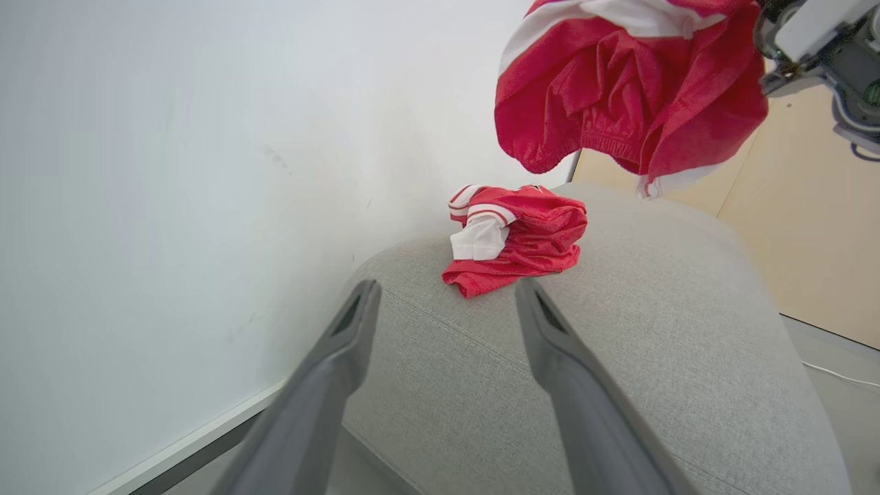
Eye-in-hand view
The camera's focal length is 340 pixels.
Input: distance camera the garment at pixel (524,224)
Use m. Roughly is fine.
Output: 0.42m
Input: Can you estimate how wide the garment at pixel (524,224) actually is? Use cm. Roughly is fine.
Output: 11cm
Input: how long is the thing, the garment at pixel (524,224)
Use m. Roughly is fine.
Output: 0.15m
